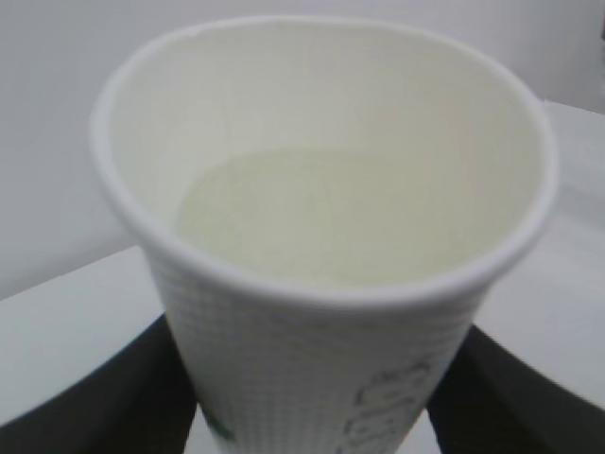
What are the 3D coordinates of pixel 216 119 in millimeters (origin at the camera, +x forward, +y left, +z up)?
(113, 21, 22)

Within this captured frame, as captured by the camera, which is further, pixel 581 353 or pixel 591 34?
pixel 591 34

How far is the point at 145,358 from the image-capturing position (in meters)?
0.089

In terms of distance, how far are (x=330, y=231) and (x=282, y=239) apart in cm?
1.5

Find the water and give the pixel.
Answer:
(332, 218)

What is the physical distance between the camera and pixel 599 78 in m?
0.780

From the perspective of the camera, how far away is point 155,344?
9.4 cm

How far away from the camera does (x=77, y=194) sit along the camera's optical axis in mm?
365

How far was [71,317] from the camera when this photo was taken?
0.320 m

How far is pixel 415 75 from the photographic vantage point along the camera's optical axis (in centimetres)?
11.5

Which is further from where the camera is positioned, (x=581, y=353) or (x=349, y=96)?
(x=581, y=353)

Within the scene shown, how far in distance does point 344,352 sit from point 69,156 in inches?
13.42

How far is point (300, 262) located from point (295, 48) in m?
0.065

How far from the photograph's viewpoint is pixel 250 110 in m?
0.119

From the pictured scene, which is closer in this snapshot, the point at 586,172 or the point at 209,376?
the point at 209,376

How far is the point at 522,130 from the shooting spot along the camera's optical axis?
0.094 metres

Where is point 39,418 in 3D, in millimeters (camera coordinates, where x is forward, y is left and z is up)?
(70, 39, -31)

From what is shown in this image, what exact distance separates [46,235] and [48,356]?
0.360 ft
